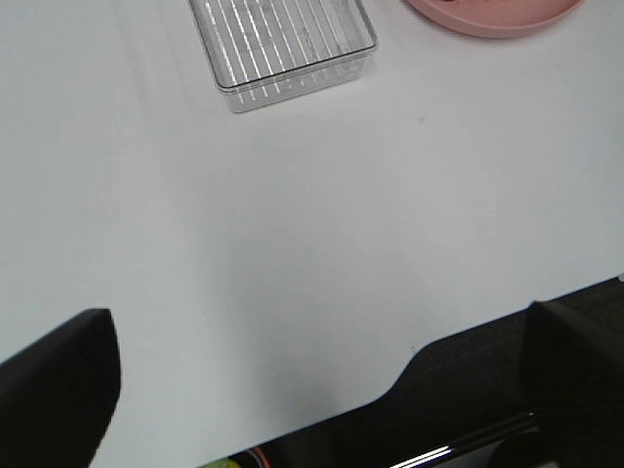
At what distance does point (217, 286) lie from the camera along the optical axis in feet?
1.346

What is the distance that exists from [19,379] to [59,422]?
1.3 centimetres

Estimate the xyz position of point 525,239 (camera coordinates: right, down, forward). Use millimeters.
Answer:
(170, 5, 430)

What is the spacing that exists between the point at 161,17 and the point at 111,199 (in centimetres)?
17.2

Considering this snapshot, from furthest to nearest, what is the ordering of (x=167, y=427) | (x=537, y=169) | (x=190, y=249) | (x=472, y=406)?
(x=472, y=406) > (x=537, y=169) > (x=190, y=249) > (x=167, y=427)

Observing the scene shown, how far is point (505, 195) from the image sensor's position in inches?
17.29

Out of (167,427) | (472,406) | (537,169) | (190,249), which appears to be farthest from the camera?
(472,406)

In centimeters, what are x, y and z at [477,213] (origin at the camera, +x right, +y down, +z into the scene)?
(13.4, -1.6, 43.4)

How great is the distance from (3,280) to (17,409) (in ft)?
1.211

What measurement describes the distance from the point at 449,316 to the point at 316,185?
145 mm

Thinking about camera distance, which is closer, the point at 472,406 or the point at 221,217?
the point at 221,217

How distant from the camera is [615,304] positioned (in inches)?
45.72

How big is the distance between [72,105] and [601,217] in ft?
1.455

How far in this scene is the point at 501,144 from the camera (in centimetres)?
45.1

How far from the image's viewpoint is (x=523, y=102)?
46.3 centimetres

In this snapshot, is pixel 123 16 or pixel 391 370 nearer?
pixel 391 370

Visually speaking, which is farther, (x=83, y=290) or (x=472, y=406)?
(x=472, y=406)

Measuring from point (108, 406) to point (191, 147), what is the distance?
1.131 ft

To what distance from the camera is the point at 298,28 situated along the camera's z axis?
0.473 metres

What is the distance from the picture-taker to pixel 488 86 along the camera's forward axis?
0.466 metres

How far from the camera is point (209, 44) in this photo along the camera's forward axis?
1.435 feet

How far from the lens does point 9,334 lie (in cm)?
39.6

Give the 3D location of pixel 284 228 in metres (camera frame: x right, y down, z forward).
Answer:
(-0.022, -0.005, 0.425)
